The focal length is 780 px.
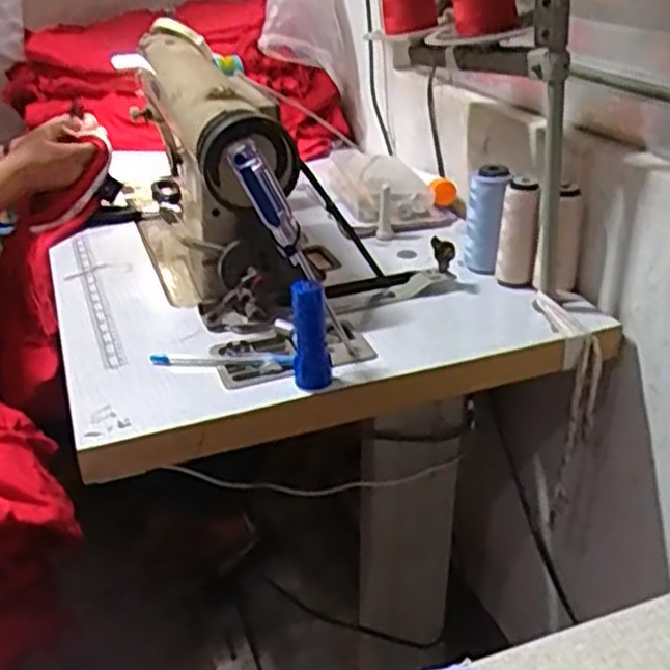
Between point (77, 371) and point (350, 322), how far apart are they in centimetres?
28.2

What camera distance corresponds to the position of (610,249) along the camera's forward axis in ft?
2.601

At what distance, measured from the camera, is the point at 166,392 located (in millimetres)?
703

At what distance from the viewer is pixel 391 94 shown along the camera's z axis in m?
1.227

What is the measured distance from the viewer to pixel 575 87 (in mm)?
882

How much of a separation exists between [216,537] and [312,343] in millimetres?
885

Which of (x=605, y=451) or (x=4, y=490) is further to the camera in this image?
(x=605, y=451)

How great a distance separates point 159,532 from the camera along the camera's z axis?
1.468 meters

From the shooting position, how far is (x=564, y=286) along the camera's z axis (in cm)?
83.1

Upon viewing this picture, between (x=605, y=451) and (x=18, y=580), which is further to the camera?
(x=605, y=451)

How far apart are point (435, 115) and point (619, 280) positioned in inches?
17.19

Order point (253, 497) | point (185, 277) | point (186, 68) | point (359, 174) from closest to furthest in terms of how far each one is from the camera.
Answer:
point (185, 277), point (186, 68), point (359, 174), point (253, 497)

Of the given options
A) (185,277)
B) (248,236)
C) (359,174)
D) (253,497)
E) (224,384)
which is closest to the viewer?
(224,384)

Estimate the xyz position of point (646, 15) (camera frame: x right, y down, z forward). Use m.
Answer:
(0.427, -0.439, 1.078)

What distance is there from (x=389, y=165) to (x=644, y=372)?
0.588 meters

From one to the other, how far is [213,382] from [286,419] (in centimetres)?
8.3

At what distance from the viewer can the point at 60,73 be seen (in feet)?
4.448

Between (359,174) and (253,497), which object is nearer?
(359,174)

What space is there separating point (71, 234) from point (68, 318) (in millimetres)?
226

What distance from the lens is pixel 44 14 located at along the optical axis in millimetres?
1473

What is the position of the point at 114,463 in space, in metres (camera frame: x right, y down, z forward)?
(-0.185, 0.108, 0.647)

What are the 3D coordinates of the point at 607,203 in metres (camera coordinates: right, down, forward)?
(0.274, -0.132, 0.787)

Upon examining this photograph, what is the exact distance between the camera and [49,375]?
3.362 ft
